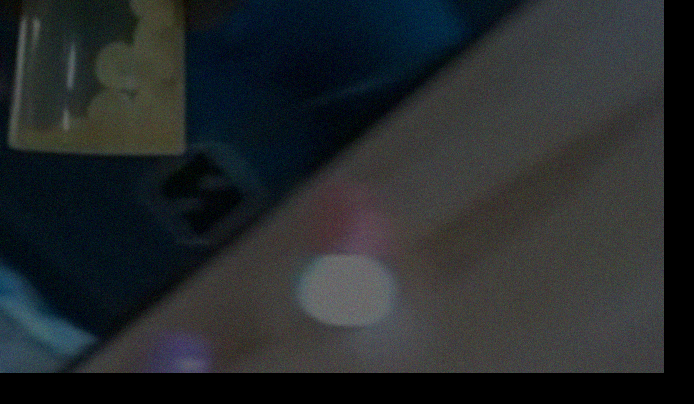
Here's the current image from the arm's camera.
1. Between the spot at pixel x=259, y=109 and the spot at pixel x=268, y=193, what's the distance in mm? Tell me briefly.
About 46mm apart.
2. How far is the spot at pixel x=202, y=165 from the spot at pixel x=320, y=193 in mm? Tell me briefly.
They're about 68mm apart.
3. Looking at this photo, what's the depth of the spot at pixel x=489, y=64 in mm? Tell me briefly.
Depth: 360mm.
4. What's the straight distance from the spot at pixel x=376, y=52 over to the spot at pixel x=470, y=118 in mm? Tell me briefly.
I'd say 95mm.
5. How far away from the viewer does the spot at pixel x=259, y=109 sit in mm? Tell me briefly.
Looks like 405mm.
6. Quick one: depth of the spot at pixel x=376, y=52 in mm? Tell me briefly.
The spot at pixel x=376, y=52 sits about 414mm away.
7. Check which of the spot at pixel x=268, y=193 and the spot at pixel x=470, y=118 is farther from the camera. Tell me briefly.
The spot at pixel x=268, y=193 is deeper.
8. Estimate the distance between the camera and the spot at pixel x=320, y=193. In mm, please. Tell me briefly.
About 371mm from the camera.
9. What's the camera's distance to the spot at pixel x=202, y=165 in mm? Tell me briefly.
Looks like 397mm.
